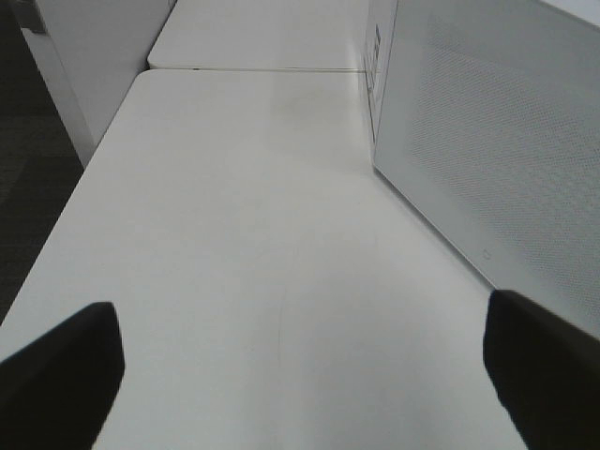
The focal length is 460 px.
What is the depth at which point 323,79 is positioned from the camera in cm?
69.0

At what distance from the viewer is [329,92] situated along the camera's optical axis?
66.6cm

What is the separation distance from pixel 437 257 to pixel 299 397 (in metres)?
0.194

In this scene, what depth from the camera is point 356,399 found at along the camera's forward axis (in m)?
0.364

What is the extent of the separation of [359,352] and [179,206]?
251 mm

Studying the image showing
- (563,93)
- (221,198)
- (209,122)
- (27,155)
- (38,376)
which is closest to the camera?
(38,376)

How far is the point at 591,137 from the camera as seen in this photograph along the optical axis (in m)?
0.288

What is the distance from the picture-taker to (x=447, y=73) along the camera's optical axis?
0.379m

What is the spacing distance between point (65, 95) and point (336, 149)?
319 mm

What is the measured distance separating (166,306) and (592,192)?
348mm

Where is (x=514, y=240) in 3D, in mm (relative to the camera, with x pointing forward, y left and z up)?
(378, -175, -29)

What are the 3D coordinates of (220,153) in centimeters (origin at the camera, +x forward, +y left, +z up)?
(57.5, 9.6, 6.4)

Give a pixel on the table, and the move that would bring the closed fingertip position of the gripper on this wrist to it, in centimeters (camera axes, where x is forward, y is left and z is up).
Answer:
(235, 207), offset (38.9, 6.9, 2.8)

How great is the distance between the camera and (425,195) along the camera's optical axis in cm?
46.8

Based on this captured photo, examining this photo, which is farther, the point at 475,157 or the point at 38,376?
the point at 475,157

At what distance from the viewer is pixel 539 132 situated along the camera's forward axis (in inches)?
12.62

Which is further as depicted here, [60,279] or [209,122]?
[209,122]

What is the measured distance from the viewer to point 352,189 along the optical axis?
1.730ft
